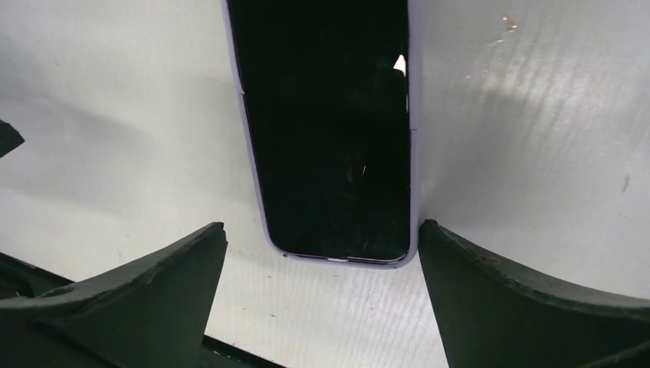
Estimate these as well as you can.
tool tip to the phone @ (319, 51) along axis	46 mm
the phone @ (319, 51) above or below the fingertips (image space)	above
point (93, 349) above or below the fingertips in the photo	below
